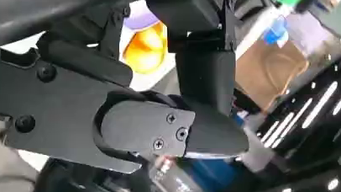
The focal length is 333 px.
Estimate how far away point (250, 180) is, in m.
5.603
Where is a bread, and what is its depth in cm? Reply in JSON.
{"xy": [146, 46], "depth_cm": 49.3}
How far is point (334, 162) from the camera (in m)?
4.173
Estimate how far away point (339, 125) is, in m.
4.728
